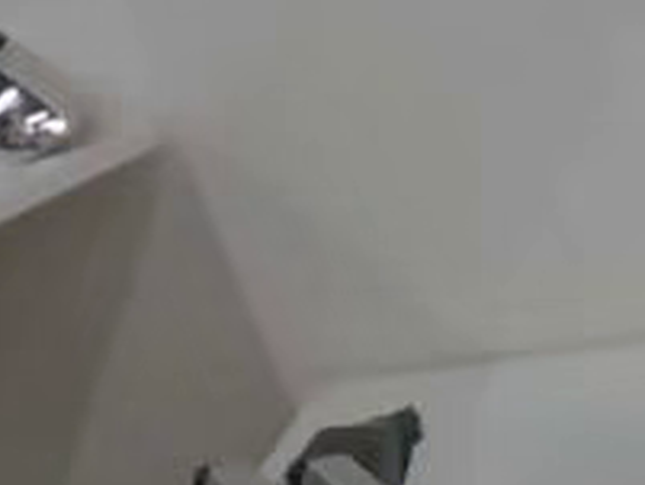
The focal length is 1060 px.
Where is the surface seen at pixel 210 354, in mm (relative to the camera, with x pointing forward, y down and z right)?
(849, 83, -79)

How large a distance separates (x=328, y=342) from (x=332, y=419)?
7.7 cm

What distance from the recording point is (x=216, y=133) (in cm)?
79.4

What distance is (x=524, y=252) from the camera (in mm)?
741

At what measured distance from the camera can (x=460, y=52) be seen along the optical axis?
718mm

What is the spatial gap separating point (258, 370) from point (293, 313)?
0.185ft

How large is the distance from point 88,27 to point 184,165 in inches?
4.63

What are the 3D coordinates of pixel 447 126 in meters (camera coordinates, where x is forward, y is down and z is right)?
(0.735, -0.080, 0.087)

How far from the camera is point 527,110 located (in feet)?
2.34

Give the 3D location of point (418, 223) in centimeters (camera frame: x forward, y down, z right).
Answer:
(76.2, -1.4, 7.0)

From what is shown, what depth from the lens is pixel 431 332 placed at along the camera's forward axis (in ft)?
2.56

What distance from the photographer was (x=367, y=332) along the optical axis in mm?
799

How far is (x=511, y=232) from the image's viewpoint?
0.74 metres

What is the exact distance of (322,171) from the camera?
77.6cm

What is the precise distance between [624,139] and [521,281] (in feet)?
0.42

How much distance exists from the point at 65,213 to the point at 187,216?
3.70 inches

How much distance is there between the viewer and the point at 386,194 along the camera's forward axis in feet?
2.51
